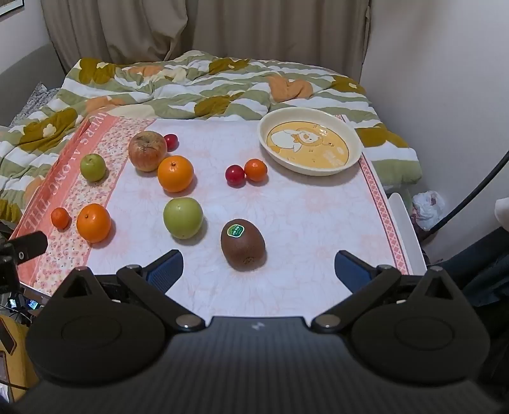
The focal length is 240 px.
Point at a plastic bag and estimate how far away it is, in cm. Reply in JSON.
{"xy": [428, 204], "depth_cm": 71.2}
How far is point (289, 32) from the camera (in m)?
1.228
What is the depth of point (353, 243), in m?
0.321
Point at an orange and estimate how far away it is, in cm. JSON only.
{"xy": [94, 220], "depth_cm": 27.8}
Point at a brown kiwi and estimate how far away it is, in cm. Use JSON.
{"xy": [242, 243], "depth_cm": 27.4}
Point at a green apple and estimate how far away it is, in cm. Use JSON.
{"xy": [183, 214], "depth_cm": 28.9}
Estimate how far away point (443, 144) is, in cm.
66.7
